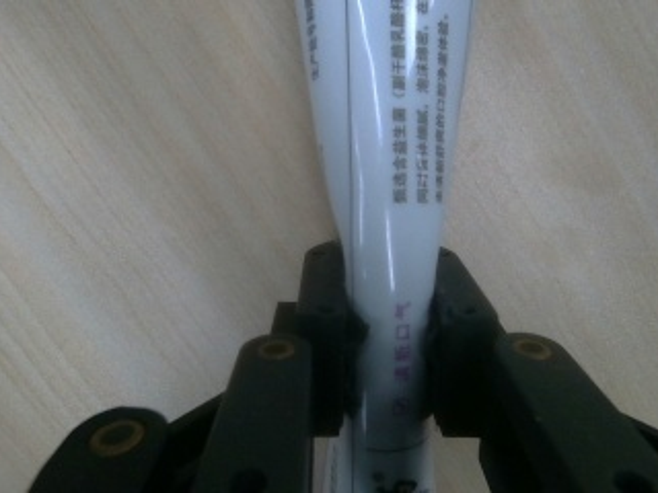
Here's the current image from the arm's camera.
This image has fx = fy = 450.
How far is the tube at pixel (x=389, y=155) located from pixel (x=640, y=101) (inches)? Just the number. 3.0
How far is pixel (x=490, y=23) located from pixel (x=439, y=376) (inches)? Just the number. 3.2
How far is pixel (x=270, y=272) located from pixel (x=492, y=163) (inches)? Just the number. 2.4
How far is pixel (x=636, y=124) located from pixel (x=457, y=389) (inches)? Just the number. 3.2
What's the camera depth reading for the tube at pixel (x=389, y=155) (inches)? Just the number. 2.8
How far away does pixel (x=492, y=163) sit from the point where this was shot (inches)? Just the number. 4.2
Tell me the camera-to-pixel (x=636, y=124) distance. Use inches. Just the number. 4.1
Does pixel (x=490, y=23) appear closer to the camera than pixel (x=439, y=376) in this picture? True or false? false
